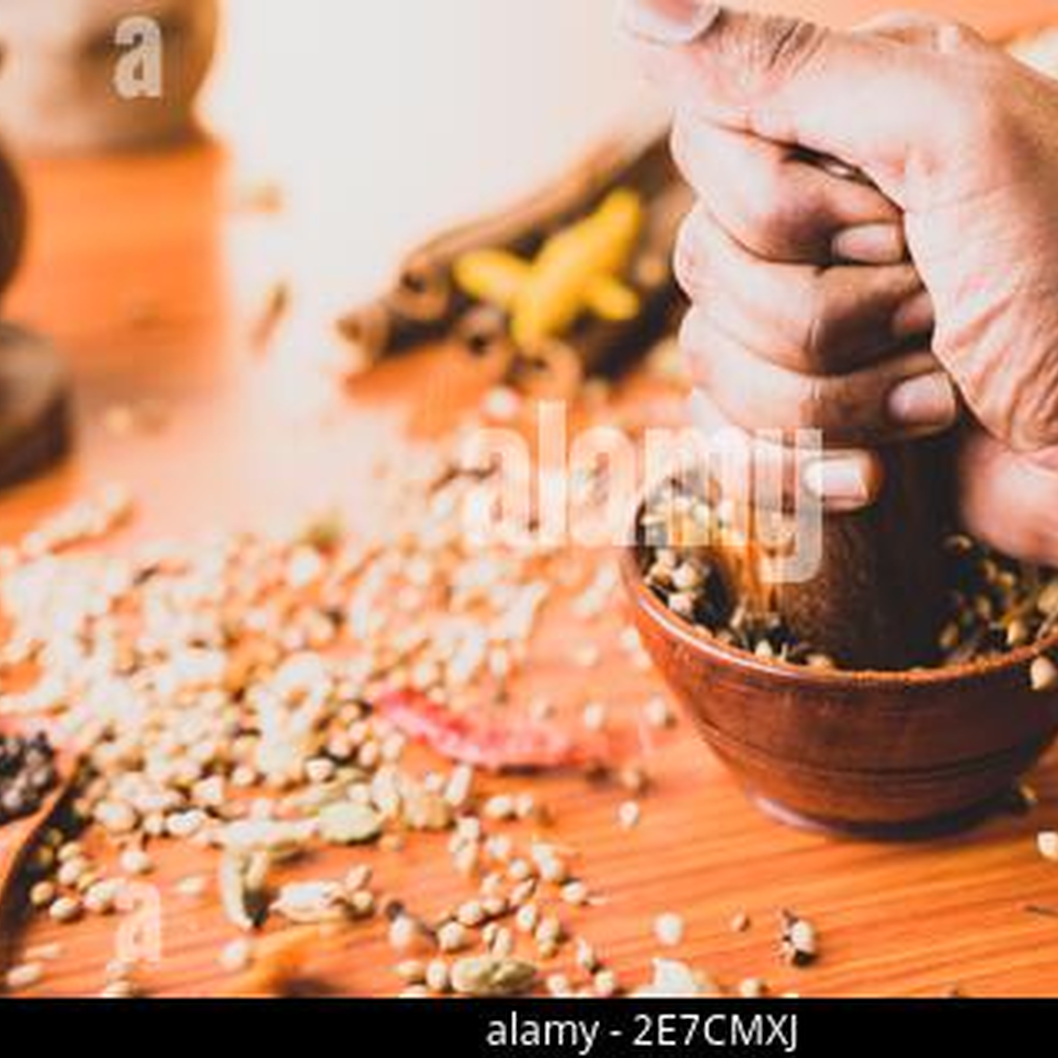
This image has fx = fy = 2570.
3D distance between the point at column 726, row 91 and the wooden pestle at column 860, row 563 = 97mm
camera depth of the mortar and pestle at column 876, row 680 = 487mm
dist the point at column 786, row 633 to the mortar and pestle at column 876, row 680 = 41mm
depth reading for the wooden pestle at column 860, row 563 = 515mm
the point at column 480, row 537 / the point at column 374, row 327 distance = 87mm
